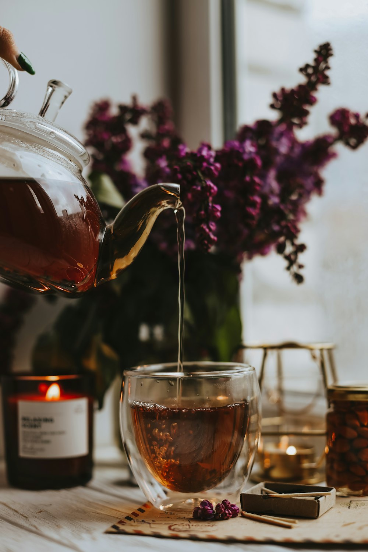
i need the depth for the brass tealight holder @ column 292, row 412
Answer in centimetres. The depth is 77.1 cm.
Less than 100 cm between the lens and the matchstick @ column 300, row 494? Yes
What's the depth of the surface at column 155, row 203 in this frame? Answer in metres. About 0.585 m from the camera.
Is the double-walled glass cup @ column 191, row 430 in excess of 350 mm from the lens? Yes
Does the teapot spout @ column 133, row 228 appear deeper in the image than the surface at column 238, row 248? No
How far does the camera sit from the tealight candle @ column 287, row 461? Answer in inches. It's roughly 26.8 in from the lens.
